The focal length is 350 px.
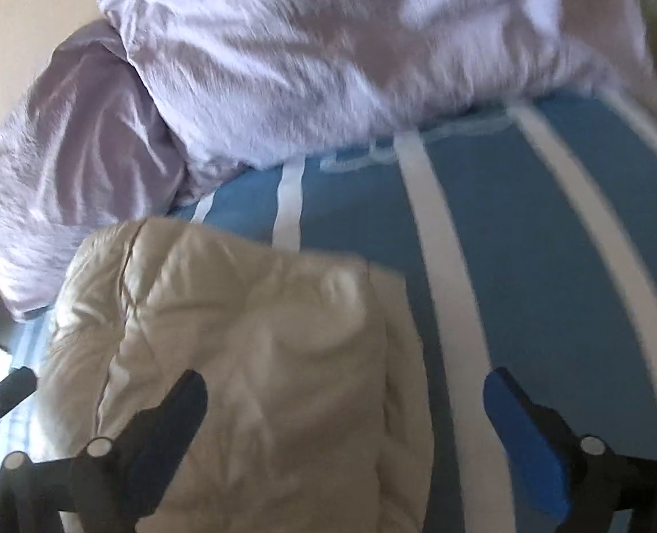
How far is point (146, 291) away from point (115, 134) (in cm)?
32.1

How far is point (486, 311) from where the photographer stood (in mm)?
211

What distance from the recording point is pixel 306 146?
36.7cm

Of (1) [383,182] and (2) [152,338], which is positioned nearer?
(2) [152,338]

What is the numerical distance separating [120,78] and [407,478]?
0.529 meters

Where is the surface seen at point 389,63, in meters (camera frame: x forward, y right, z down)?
(0.293, 0.057, -0.198)

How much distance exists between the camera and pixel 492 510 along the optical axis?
0.139m

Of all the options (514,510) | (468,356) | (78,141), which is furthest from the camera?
(78,141)

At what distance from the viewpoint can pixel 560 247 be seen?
0.690ft

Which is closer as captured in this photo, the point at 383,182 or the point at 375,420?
the point at 375,420

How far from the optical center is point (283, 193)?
373mm

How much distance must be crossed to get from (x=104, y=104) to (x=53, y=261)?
279 millimetres

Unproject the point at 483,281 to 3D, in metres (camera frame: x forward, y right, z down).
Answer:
(0.224, 0.107, 0.010)

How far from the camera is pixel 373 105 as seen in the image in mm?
319

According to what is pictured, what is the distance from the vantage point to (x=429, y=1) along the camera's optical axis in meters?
0.256

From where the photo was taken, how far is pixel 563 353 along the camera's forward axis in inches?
6.78

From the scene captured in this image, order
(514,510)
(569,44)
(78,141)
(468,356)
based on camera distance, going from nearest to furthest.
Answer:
(514,510) → (468,356) → (569,44) → (78,141)

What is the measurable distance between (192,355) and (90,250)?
0.145m

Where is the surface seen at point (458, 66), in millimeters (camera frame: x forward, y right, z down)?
(290, 127, -202)

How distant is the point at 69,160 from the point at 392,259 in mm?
450

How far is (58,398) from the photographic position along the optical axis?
0.156 m

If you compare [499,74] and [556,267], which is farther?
[499,74]

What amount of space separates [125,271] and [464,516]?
10.06 inches
